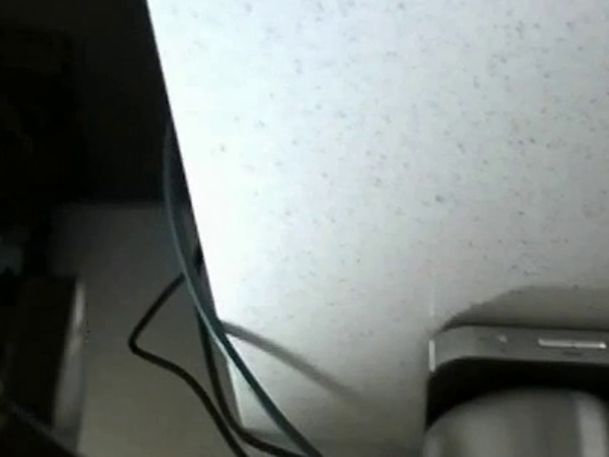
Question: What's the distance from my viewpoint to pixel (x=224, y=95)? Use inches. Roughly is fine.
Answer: ~24 inches

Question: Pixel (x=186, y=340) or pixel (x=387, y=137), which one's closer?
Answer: Pixel (x=387, y=137)

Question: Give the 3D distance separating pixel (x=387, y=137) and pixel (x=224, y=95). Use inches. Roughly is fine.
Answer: ~4 inches

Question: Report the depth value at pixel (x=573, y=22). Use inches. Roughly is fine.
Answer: ~22 inches

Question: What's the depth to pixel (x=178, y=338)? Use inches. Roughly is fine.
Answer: ~36 inches

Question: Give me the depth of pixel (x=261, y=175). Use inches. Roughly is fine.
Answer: ~26 inches

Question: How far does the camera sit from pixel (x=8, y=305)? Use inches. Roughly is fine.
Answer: ~40 inches

